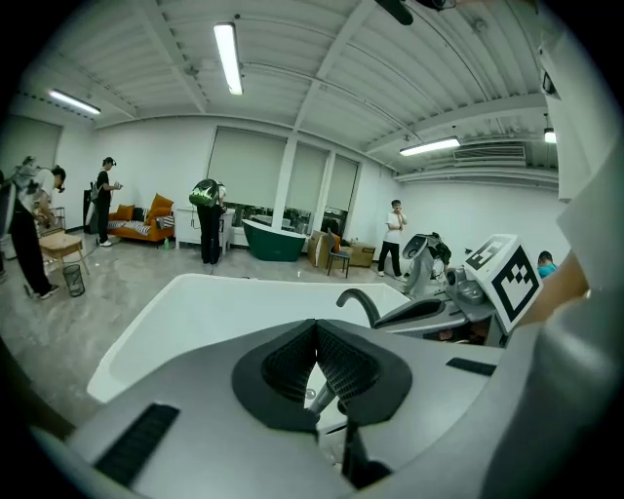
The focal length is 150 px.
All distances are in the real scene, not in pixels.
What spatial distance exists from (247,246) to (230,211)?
0.789 meters

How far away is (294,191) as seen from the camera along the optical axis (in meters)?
3.063

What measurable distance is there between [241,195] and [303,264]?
1930 mm

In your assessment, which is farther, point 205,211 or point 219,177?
point 219,177

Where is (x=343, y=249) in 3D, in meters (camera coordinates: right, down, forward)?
(0.590, 0.025, 2.853)

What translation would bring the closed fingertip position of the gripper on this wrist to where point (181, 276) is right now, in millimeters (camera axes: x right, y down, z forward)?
(-693, 90, 498)

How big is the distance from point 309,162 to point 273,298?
3.086 m

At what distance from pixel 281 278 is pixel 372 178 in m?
3.243

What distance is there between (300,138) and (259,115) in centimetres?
95.1

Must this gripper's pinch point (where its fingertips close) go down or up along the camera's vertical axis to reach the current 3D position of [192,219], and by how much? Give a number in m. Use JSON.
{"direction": "up", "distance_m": 0.551}

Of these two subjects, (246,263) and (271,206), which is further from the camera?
(271,206)

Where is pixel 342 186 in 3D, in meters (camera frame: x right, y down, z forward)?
(0.695, -1.494, 3.338)

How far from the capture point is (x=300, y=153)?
286.2 centimetres

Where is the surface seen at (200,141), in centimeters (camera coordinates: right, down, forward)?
(-225.9, -213.8, 210.8)

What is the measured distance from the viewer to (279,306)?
82.6 centimetres

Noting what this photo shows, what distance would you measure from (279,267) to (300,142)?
263.2 centimetres

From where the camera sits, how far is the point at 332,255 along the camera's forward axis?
7.878ft

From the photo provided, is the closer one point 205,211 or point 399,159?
point 205,211

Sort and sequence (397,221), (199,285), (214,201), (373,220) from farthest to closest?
1. (373,220)
2. (397,221)
3. (214,201)
4. (199,285)

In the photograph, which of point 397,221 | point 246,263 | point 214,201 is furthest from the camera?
point 397,221

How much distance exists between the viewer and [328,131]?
101.05 inches

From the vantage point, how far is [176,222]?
1.998 m

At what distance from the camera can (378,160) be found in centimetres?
304.3

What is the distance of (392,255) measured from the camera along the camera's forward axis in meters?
2.934

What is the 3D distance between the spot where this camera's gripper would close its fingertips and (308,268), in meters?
2.567

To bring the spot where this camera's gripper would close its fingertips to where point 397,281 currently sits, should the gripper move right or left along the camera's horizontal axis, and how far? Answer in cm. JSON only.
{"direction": "right", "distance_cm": 174.3}

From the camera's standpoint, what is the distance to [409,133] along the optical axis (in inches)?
66.91
